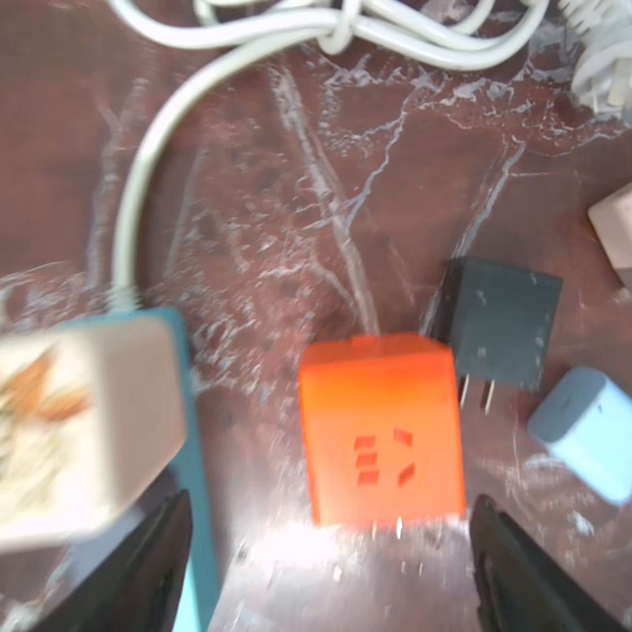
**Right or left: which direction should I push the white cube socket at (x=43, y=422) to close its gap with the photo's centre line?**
Right

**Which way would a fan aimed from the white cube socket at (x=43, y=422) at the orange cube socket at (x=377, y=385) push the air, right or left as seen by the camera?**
Right

